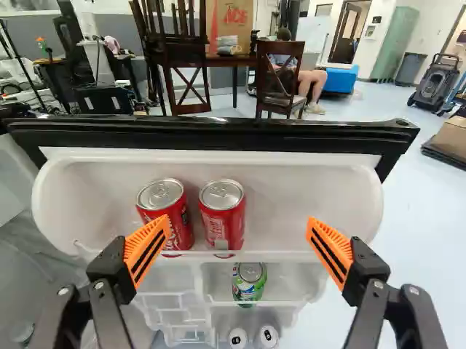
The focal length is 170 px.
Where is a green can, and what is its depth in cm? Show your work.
Location: (250, 275)
Edge pixels: (232, 282), (265, 282)
Size in the image = 265 - 232 = 33 px
Physical size: about 5.9 cm
Distance from the camera = focal length * physical size / size in the image = 170 * 5.9 / 33 = 30.4 cm
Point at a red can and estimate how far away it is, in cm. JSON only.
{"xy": [222, 199], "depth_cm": 19.8}
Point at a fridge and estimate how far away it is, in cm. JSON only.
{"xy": [298, 169], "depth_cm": 21.5}
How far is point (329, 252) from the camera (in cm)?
13.9
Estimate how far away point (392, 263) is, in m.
0.90
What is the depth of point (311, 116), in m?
2.65
